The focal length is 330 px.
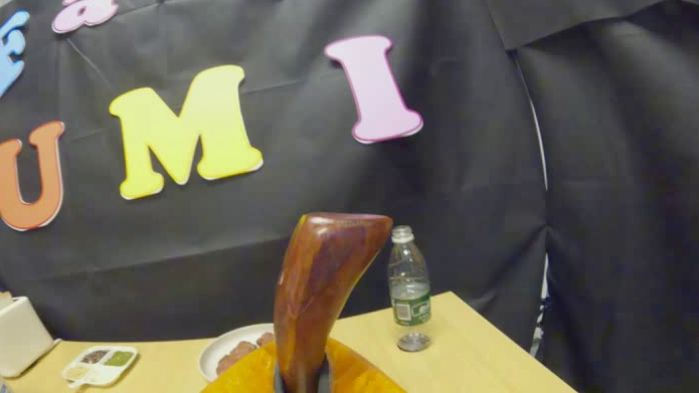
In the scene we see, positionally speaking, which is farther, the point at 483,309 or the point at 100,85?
the point at 483,309

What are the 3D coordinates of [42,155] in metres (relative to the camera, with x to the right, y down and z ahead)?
(-0.776, -0.143, 0.533)

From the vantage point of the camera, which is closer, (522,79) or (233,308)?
(233,308)

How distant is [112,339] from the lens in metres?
0.595

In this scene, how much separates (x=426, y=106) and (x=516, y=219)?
412 mm

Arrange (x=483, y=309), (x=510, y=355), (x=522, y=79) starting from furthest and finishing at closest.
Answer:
(x=483, y=309) > (x=522, y=79) > (x=510, y=355)

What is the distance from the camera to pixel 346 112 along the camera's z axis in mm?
696

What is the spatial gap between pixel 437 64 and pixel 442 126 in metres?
0.186

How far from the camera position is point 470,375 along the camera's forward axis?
361 mm

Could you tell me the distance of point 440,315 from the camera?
55.6 cm

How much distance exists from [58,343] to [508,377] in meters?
0.974

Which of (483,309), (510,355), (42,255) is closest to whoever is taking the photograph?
(510,355)

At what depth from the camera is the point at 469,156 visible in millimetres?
763

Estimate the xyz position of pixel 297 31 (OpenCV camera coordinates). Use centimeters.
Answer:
(-11.0, -46.3, 68.5)

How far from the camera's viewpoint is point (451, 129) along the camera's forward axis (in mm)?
753

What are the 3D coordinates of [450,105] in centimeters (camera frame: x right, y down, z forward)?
(25.8, -25.9, 74.9)

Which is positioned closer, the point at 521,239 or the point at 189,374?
the point at 189,374

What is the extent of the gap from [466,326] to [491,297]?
39.6 centimetres

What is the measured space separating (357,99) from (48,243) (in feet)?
2.896

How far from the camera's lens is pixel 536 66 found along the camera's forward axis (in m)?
0.668

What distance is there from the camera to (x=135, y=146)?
624 mm

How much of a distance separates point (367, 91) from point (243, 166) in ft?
1.113

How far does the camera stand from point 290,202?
2.266 feet
